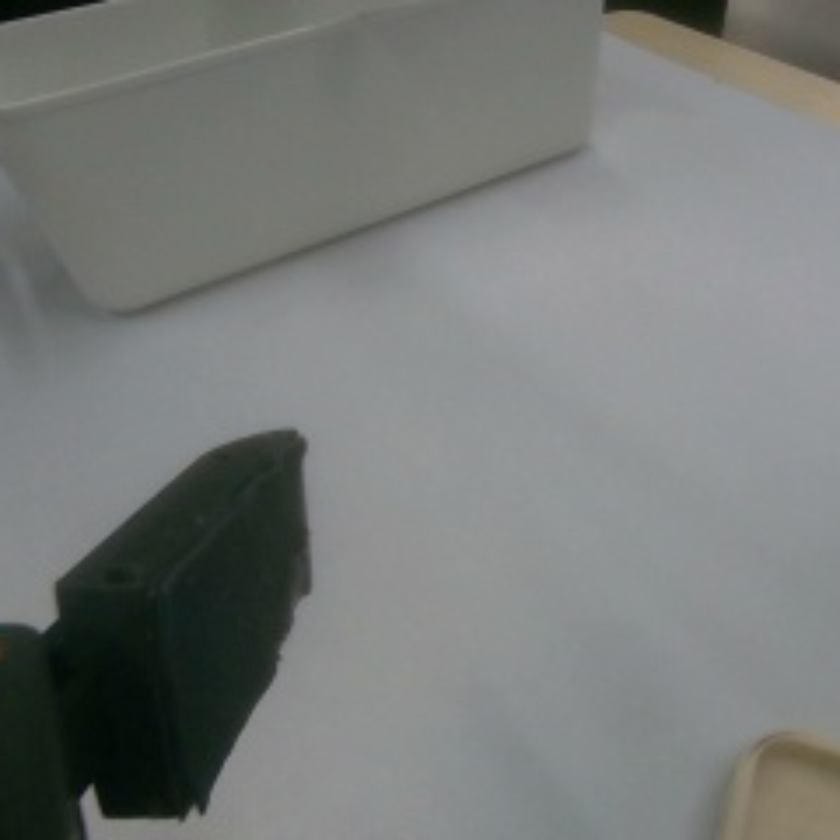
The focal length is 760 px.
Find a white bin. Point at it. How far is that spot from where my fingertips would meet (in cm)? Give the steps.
Where the fingertips would meet: pixel (583, 464), depth ≈ 11.2 cm
White bin: pixel (211, 131), depth ≈ 29.2 cm
Ahead = object depth - fingertip depth = 29.2 - 11.2 = 18.0 cm
Right of the fingertips ≈ -12.9 cm
Down from the fingertips ≈ -11.8 cm
Straight-line distance = √(ahead² + right² + down²) = √(18.0² + (-12.9)² + (-11.8)²) = 25.1 cm
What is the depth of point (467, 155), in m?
0.36
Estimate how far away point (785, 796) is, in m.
0.18
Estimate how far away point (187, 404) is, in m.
0.28
